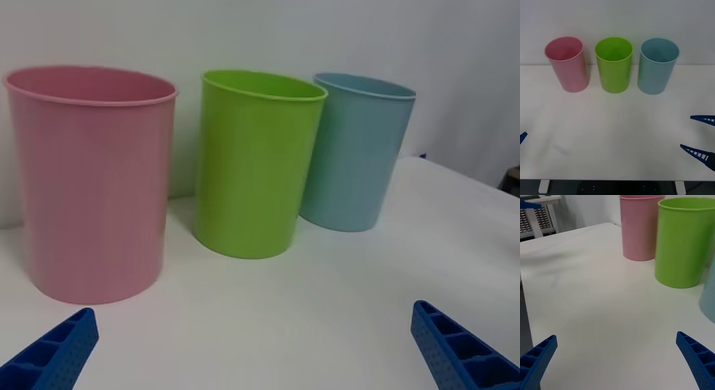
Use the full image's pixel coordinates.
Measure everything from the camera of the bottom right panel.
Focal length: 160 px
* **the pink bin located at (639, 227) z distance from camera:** 55.9 cm
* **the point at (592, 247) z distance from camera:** 76.8 cm
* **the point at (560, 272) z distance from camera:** 60.3 cm
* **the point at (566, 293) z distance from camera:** 50.0 cm
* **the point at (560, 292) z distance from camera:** 50.5 cm
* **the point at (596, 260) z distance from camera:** 66.1 cm
